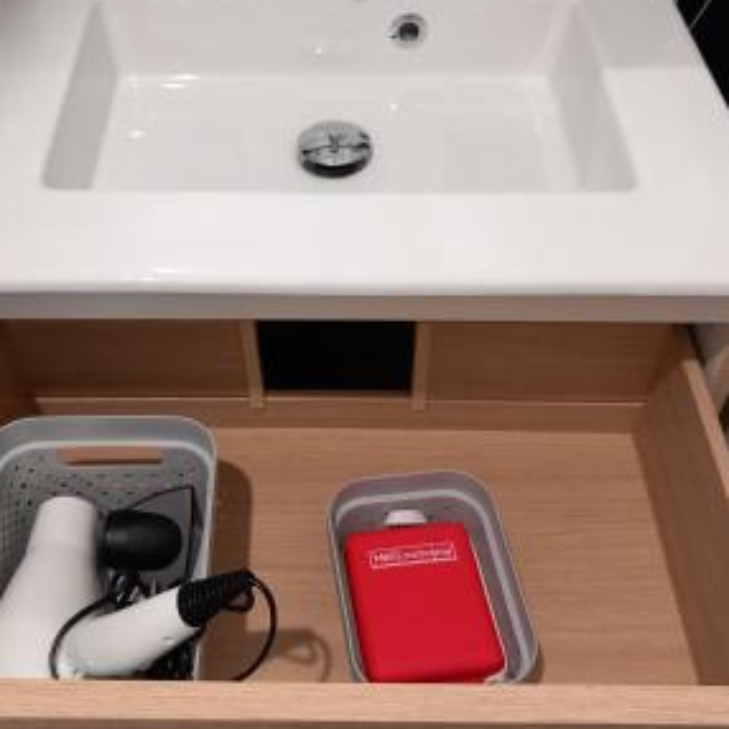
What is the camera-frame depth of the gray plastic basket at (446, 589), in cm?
83.9
